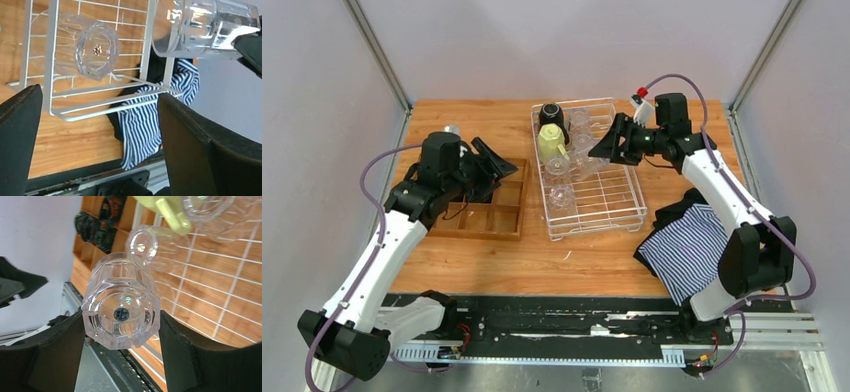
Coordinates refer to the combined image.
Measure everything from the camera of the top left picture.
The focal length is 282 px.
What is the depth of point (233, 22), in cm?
27.2
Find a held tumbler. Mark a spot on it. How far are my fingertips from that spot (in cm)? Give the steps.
Where the fingertips would meet: at (98, 96), depth ≈ 14.9 cm
Held tumbler: at (204, 18), depth ≈ 26.6 cm
Ahead = object depth − fingertip depth = 26.6 − 14.9 = 11.7 cm
Right of the fingertips ≈ 9.9 cm
Down from the fingertips ≈ -5.9 cm
Total distance = √(ahead² + right² + down²) = √(11.7² + 9.9² + (-5.9)²) = 16.4 cm
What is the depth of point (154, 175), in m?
0.754
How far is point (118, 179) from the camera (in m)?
0.625
